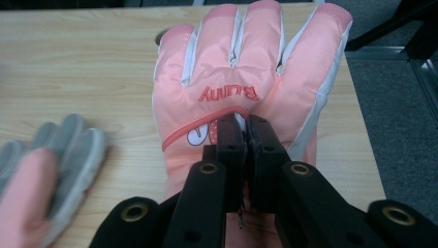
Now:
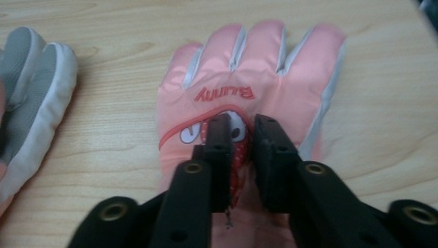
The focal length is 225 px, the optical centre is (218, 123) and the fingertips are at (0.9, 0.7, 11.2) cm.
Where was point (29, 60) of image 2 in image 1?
[74, 139]
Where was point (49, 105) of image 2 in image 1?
[84, 178]
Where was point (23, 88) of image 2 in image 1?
[68, 161]
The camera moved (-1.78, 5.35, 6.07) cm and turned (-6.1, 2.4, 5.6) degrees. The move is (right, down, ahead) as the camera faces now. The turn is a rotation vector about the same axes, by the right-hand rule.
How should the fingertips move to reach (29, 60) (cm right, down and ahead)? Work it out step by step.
Same point in image 1: (74, 139)
Lens distortion: small
Corrected for the turn = (74, 139) rotated by (6.1, -2.4, -5.6) degrees = (62, 130)
Parallax in y = 130 - 60 = 70 px
Pixels from centre = 130 - 123 = 7 px
Depth = (focal length * move down - pixels from centre * move ahead) / parallax = (225 * 5.35 - 7 * 6.07) / 70 = (1203.75 - 42.49) / 70 = 1161.26 / 70 = 16.6 cm
Right of the camera ≈ -14.1 cm
Down from the camera ≈ -4.7 cm
From the fingertips = (right, down, depth) - fingertips = (-14.1, -4.7, 16.6) - (0.9, 0.7, 11.2) = (-15.0, -5.4, 5.4) cm
Would closing now pinch that exact spot? no
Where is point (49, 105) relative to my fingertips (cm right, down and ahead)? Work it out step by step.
Same point in image 1: (84, 178)
Lens distortion: small
Corrected for the turn = (84, 178) rotated by (6.1, -2.4, -5.6) degrees = (79, 167)
Parallax in y = 167 - 105 = 62 px
Pixels from centre = 167 - 123 = 44 px
Depth = (focal length * move down - pixels from centre * move ahead) / parallax = (225 * 5.35 - 44 * 6.07) / 62 = (1203.75 - 267.08) / 62 = 936.67 / 62 = 15.1 cm
Right of the camera = (x - centre x) * depth / focal length = (49 - 218) * 15.1 / 225 = -11.3 cm
Down from the camera = (y - centre y) * depth / focal length = (105 - 123) * 15.1 / 225 = -1.2 cm
From the fingertips = (right, down, depth) - fingertips = (-11.3, -1.2, 15.1) - (0.9, 0.7, 11.2) = (-12.2, -1.9, 3.9) cm
Would closing now pinch that exact spot? no
